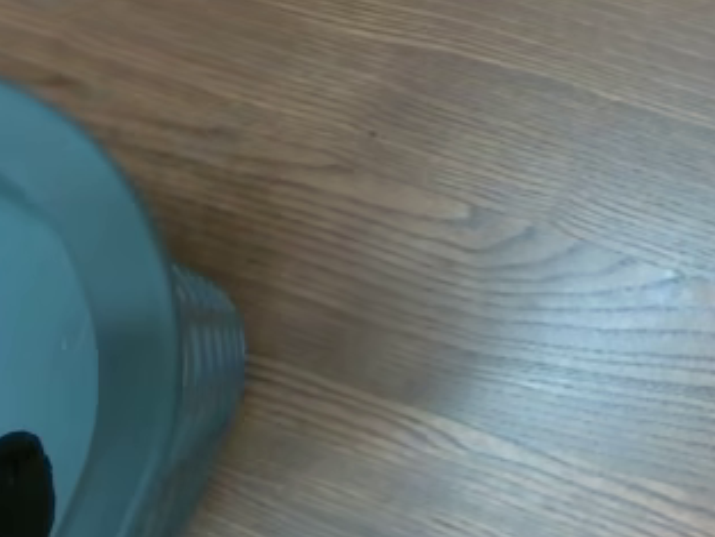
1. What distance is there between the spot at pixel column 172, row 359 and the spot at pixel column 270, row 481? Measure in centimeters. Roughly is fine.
Approximately 30 cm
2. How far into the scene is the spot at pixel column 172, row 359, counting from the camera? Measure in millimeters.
Approximately 168 mm
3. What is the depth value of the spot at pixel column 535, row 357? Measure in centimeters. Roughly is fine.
Approximately 43 cm
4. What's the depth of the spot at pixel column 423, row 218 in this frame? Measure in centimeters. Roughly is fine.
Approximately 44 cm
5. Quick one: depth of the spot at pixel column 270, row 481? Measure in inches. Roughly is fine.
Approximately 18 in
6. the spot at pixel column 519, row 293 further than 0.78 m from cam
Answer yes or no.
No
